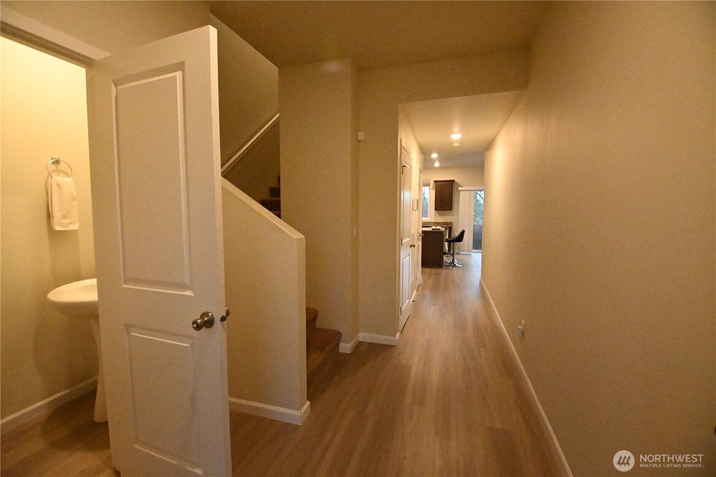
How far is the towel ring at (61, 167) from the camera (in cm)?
199.8
